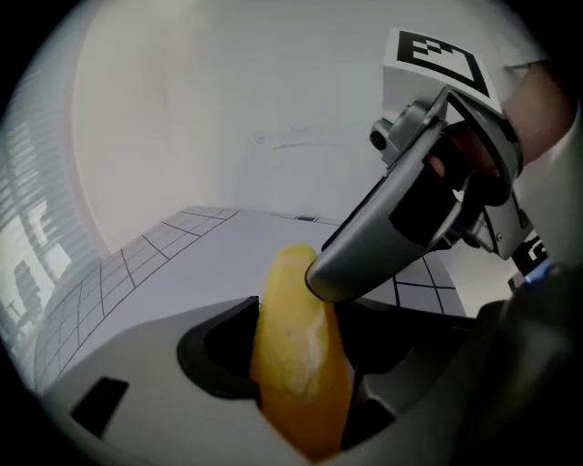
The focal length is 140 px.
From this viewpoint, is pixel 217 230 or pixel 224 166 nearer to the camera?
pixel 217 230

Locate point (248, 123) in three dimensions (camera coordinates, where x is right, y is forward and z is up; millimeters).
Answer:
(-81, 205, 197)

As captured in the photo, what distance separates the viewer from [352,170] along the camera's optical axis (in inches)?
7.50

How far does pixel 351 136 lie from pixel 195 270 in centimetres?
28.2

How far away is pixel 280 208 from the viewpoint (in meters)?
0.272

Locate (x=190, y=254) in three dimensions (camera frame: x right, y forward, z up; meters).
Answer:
(-0.156, 0.180, -0.035)

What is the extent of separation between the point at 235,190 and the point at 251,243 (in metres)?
0.159

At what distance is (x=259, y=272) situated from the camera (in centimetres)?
14.9

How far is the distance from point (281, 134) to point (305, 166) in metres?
0.068

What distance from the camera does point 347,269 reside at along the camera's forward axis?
0.052 m

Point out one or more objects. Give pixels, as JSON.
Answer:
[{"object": "cob", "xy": [296, 364]}]

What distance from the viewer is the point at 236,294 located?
0.410 feet

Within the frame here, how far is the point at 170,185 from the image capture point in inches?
12.20

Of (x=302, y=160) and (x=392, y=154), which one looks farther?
(x=302, y=160)

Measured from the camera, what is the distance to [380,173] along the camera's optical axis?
0.577ft

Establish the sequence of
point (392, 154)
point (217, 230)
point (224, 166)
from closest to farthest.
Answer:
point (392, 154) < point (217, 230) < point (224, 166)

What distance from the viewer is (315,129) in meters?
0.179

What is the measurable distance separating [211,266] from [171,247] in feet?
0.388
